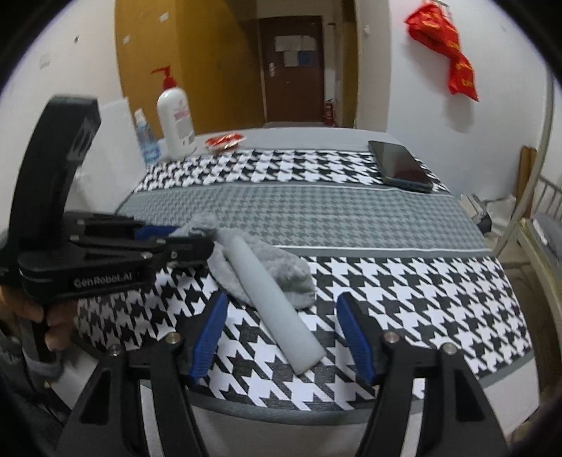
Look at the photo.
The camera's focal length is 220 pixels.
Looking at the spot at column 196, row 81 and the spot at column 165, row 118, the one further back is the spot at column 196, row 81.
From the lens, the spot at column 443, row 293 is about 13.3 cm away.
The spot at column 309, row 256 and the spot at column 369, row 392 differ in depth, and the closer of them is the spot at column 369, row 392.
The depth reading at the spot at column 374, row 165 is 29.6 cm.
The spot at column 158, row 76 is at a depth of 97.1 cm.
